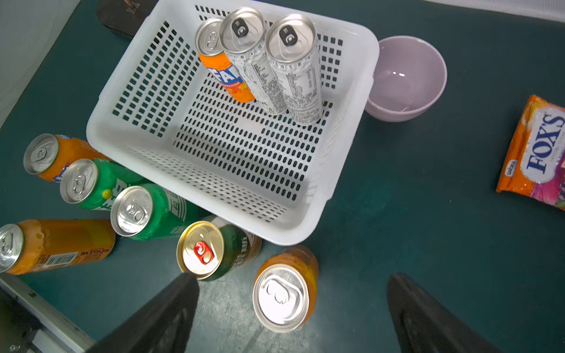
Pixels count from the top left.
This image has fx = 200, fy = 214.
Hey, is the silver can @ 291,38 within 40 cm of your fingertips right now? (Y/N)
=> Y
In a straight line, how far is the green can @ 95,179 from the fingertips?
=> 29.6 cm
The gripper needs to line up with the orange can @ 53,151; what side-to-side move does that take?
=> 32.2 cm left
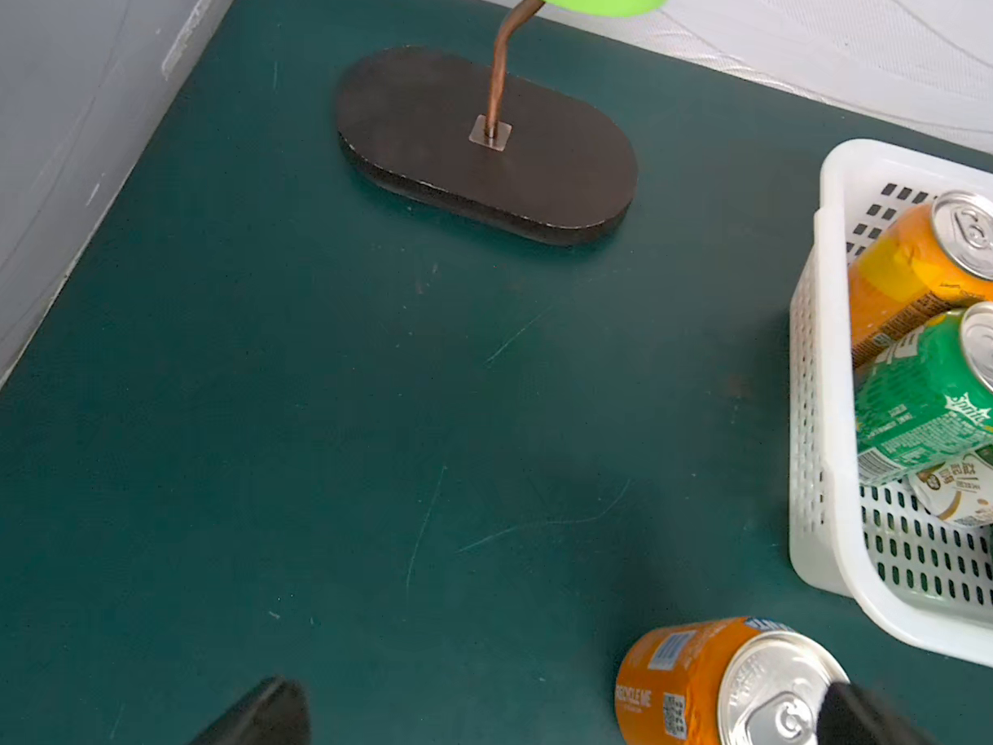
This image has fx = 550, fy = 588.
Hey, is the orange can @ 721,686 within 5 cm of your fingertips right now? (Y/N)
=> N
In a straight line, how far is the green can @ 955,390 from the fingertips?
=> 25.3 cm
